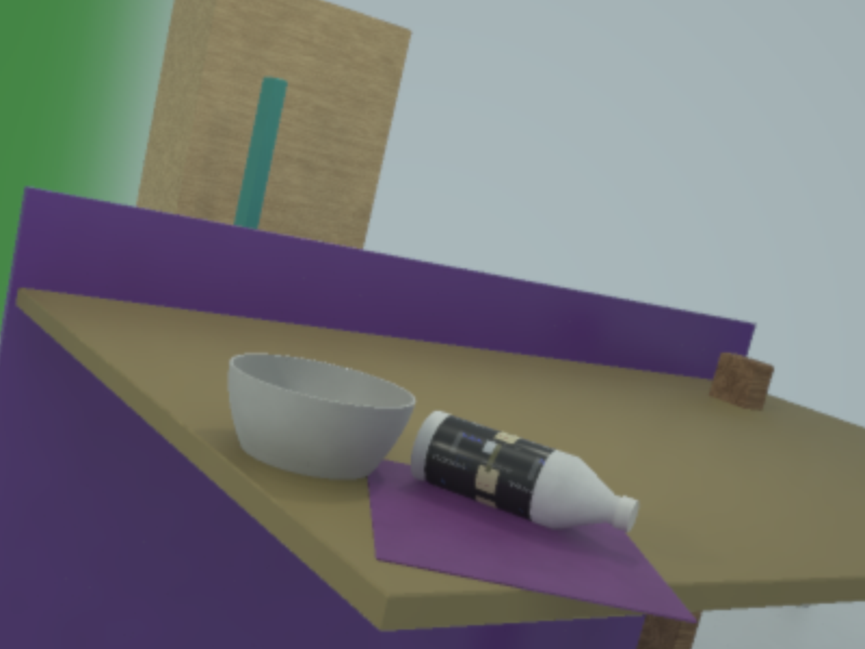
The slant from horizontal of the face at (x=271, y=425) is 72 degrees.
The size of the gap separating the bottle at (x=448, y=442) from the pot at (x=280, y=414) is 0.013m.
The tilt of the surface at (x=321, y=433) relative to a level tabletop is 73 degrees.
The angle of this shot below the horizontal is 7 degrees.
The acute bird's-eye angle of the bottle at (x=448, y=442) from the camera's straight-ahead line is 66 degrees.
